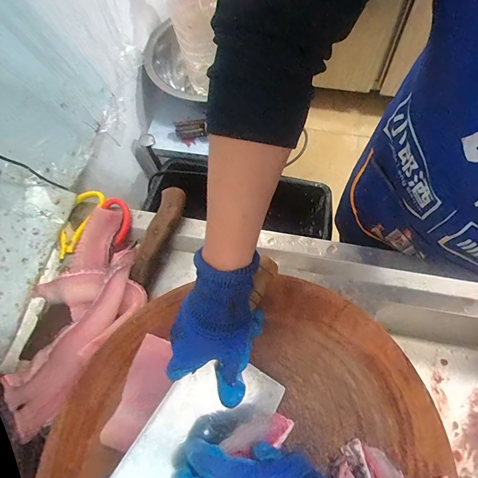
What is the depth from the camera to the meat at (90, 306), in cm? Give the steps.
Edge pixels: (120, 208), (21, 442)
Physical span across the line of sight: about 34.3 cm
Apparent span = sqrt((120 - 21)^2 + (442 - 208)^2) = 254 px
Focal length: about 340 px
Depth = focal length * physical span / apparent span = 340 * 34.3 / 254 = 45.9 cm
